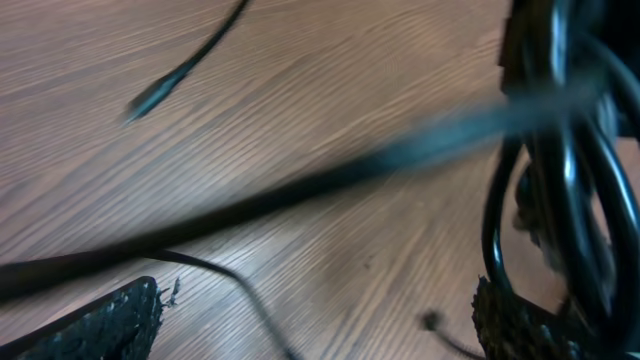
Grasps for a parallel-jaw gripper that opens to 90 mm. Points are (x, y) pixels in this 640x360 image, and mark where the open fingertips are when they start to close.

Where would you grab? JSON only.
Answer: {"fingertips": [[414, 127], [433, 173]]}

